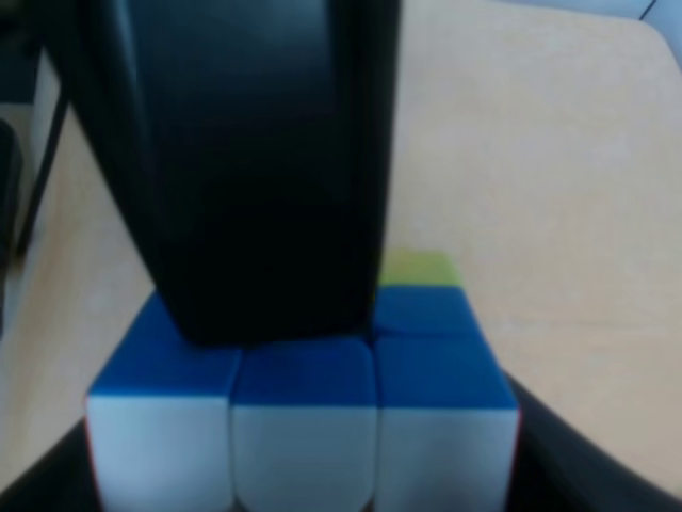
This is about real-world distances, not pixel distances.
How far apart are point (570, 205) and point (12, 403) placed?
392 mm

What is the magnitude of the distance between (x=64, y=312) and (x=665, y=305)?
395 mm

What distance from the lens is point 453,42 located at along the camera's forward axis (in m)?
0.564

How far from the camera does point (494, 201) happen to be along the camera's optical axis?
18.88 inches

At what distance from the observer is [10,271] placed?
0.376 meters

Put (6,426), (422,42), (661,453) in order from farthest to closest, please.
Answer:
(422,42), (661,453), (6,426)

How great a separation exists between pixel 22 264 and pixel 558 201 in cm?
36.7

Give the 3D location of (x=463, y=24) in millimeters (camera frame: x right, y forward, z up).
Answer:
(102, 581, 216)

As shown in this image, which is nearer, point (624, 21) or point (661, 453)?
point (661, 453)

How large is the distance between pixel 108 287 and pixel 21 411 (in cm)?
8.0

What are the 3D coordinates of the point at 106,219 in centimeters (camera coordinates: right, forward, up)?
(-14.8, 40.2, 3.1)

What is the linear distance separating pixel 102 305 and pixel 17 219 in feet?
0.259

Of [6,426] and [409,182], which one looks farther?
[409,182]

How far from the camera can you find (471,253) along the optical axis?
1.481ft

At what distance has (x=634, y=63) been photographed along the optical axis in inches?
23.88

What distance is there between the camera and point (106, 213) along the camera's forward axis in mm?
405

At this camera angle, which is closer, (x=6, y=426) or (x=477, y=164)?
(x=6, y=426)

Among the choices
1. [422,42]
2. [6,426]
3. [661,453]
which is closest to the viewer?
[6,426]

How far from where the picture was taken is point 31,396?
0.347 metres

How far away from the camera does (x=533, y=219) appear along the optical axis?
0.480 m

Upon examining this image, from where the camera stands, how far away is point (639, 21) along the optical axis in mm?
657

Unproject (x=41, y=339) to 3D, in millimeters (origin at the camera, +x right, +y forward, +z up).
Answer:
(-168, 362, -38)

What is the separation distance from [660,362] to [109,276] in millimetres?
358
